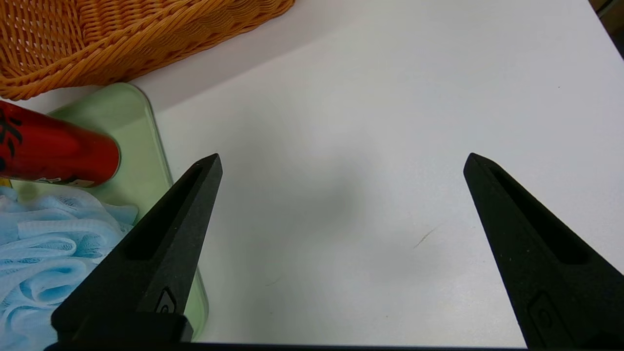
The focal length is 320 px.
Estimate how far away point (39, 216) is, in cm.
22.6
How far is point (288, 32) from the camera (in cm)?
31.6
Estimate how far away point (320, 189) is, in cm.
28.8
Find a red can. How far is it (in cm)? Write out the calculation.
Location: (55, 152)
Endpoints: (52, 182), (61, 120)
Apparent span = sqrt((61 - 52)^2 + (182 - 120)^2) = 63 px
Actual span: about 5.2 cm
Depth = focal length * actual span / apparent span = 320 * 5.2 / 63 = 26.4 cm
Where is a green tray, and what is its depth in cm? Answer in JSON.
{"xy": [111, 112], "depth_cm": 32.4}
